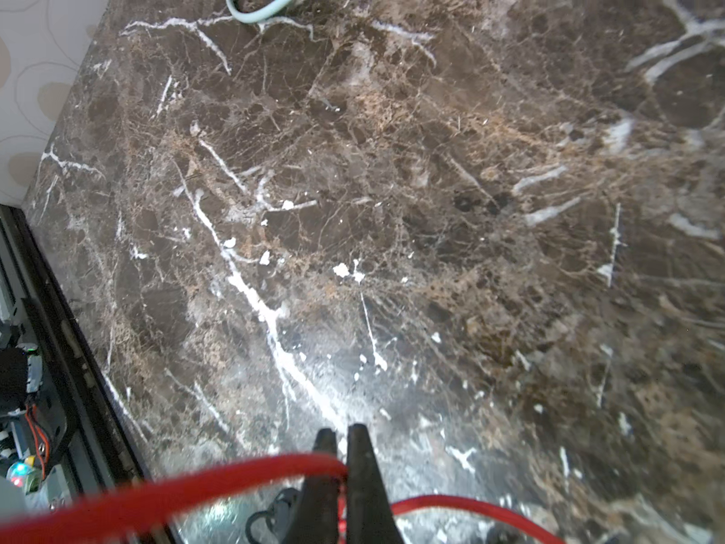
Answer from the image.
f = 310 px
Measured from the camera, point (408, 319) is 0.171 m away.
In this photo, of point (84, 203) and point (673, 491), the one closer to the camera is point (673, 491).
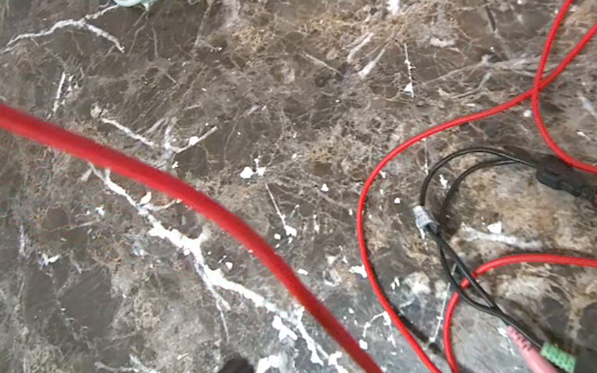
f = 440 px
Measured from the camera, point (82, 64) is 0.490 m away.
In this photo, of point (121, 71) and point (180, 299), the one closer to the camera is point (180, 299).
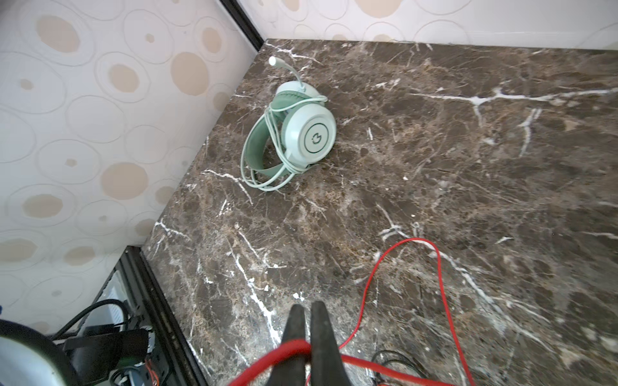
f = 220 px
Measured from the camera, point (272, 226) is 0.433 m away.
In this photo, of point (449, 363) and point (84, 110), the one closer to the camera is point (449, 363).
